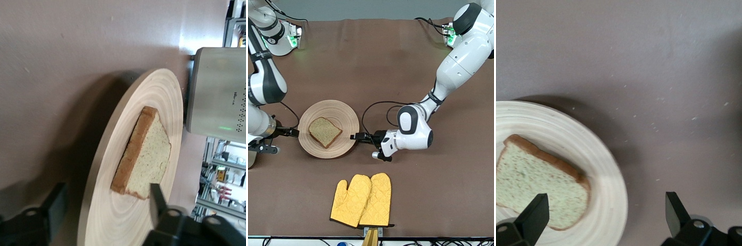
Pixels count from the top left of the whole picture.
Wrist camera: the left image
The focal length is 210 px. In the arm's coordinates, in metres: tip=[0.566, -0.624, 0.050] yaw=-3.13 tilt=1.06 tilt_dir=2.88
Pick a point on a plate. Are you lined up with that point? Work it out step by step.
Plate: pixel (108, 205)
Where the gripper would land if it went straight down: (95, 195)
Error right in the picture ≈ 0.044 m
Error up in the picture ≈ -0.052 m
Picture right, in the arm's axes = (cos(yaw), sin(yaw)) = (cos(-3.13), sin(-3.13)) = (-1.000, -0.012)
Picture up, in the arm's axes = (-sin(yaw), cos(yaw)) = (0.012, -1.000)
Move = error right · picture right + error up · picture up = 0.044 · (-1.000, -0.012) + (-0.052) · (0.012, -1.000) = (-0.045, 0.051) m
New position = tip + move = (0.566, -0.624) + (-0.045, 0.051) = (0.521, -0.573) m
Length of the move = √((-0.045)² + 0.051²) = 0.068 m
Lined up (within 0.02 m)? 0.068 ≥ 0.02, so no
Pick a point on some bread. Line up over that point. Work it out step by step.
Bread: pixel (143, 154)
Where the gripper would land if it went straight down: (95, 195)
Error right in the picture ≈ 0.094 m
Error up in the picture ≈ -0.006 m (as if seen from straight overhead; perspective puts the point's pixel above the landing spot)
Picture right, in the arm's axes = (cos(yaw), sin(yaw)) = (cos(-3.13), sin(-3.13)) = (-1.000, -0.012)
Picture up, in the arm's axes = (-sin(yaw), cos(yaw)) = (0.012, -1.000)
Move = error right · picture right + error up · picture up = 0.094 · (-1.000, -0.012) + (-0.006) · (0.012, -1.000) = (-0.094, 0.005) m
New position = tip + move = (0.566, -0.624) + (-0.094, 0.005) = (0.472, -0.619) m
Length of the move = √((-0.094)² + 0.005²) = 0.094 m
Lined up already (within 0.02 m)? 0.094 ≥ 0.02, so no
